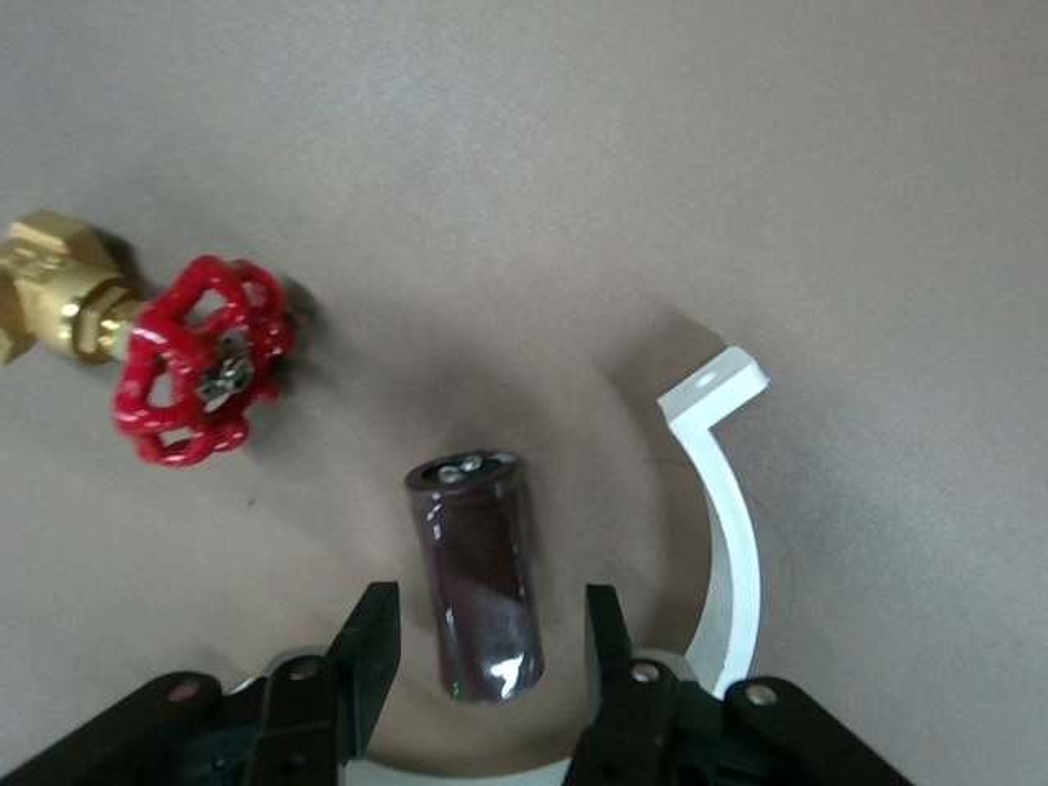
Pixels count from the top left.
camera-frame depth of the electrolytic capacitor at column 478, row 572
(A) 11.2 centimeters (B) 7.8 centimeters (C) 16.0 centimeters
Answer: C
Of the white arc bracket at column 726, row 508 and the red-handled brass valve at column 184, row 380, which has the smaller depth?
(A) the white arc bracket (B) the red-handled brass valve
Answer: B
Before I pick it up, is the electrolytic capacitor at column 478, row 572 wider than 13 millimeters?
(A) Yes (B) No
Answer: A
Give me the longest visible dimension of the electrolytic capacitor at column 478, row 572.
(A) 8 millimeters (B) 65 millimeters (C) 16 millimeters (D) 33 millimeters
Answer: B
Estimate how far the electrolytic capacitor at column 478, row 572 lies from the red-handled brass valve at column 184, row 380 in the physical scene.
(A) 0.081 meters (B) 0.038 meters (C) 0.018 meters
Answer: A
